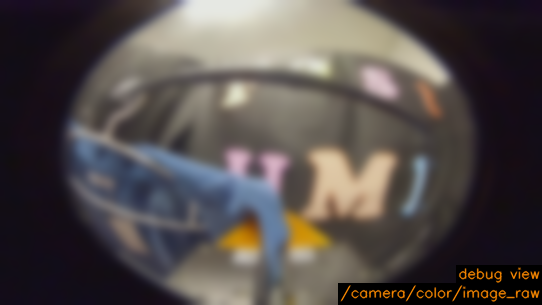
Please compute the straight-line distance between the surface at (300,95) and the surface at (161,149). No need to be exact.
~30 inches
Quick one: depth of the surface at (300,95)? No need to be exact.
~21 inches
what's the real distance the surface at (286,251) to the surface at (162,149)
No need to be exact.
~31 inches
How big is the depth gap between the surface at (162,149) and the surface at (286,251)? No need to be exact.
~19 inches
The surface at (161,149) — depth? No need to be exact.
~22 inches
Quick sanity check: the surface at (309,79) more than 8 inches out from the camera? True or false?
false
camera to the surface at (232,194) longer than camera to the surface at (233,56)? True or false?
false
